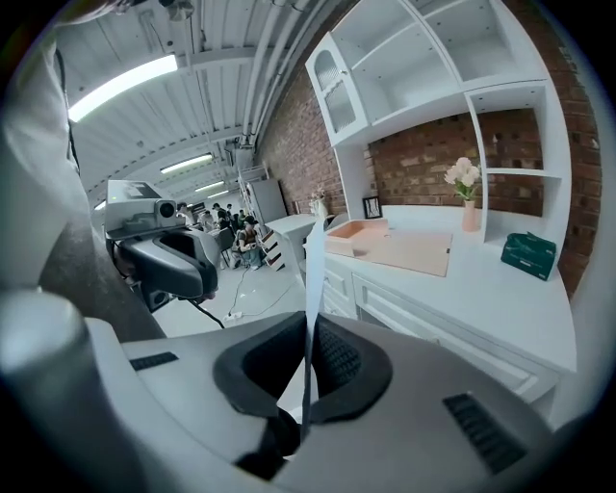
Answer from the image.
* **more distant: the spot at [257, 113] or the spot at [229, 174]:** The spot at [229, 174].
* **the spot at [188, 164] z distance from camera:** 8.2ft.
* **depth to the spot at [231, 157]:** 11.1ft.
* **depth to the spot at [252, 186]:** 8.1ft.
* **depth reading for the spot at [316, 121]:** 4.0ft.
